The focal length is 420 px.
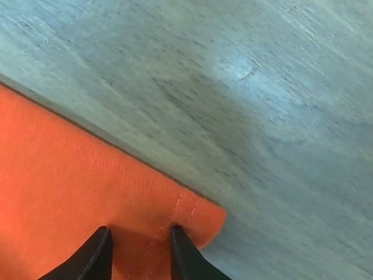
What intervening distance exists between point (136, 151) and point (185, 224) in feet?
0.10

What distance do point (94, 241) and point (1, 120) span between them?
0.175ft

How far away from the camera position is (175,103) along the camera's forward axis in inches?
5.54

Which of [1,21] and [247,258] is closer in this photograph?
[1,21]

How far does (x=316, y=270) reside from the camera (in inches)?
6.17

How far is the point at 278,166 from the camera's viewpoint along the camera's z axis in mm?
147

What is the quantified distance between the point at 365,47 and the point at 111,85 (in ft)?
0.27

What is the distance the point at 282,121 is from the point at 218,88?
2.4cm

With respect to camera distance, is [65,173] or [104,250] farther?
[65,173]

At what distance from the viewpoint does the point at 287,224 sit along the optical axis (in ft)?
0.50

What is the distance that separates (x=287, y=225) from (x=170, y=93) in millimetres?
64

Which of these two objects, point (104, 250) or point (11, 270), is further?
point (11, 270)

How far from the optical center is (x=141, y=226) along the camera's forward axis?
0.487 ft

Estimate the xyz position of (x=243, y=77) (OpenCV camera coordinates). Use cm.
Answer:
(1.8, -2.0, 14.0)

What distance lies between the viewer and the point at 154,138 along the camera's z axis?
143mm

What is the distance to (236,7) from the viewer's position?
0.14 m

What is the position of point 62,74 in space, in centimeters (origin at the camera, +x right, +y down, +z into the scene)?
(-4.1, -2.2, 13.7)

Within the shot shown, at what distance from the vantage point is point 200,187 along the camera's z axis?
14.8cm

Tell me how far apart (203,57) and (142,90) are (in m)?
0.02

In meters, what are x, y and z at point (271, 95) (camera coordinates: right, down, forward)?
(0.028, -0.014, 0.141)

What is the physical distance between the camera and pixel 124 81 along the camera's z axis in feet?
0.45
